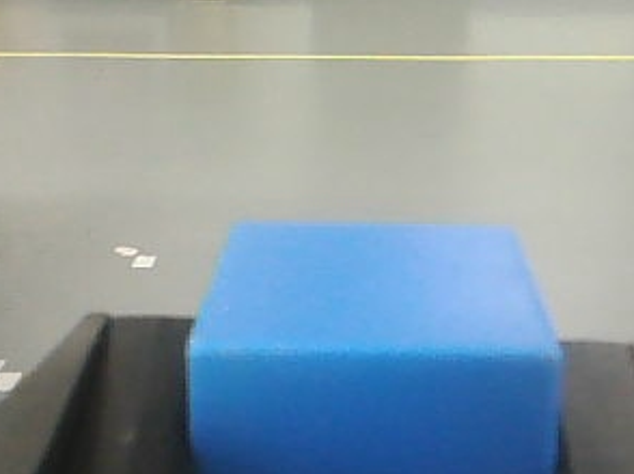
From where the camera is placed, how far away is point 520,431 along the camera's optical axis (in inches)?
3.59

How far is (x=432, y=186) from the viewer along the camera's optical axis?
2947mm

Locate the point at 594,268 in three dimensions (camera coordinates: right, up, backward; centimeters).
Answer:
(63.7, -7.2, -244.8)

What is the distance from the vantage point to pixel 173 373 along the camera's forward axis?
0.10 m

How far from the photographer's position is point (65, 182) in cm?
301.3

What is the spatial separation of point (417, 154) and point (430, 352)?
3109mm

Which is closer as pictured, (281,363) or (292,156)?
(281,363)

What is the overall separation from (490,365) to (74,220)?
2750mm

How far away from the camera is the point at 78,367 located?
100 mm

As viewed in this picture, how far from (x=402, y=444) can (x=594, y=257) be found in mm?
2503

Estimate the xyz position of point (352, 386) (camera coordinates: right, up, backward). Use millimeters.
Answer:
(3, -13, -91)

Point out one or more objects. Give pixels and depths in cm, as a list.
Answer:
- blue block (374, 429): 9.2 cm

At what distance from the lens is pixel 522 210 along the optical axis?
9.084 feet

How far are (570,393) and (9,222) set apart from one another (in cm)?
277.9

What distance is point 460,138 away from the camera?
329.4cm

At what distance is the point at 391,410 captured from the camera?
3.58 inches

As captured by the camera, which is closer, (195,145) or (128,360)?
(128,360)

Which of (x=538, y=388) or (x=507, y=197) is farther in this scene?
(x=507, y=197)
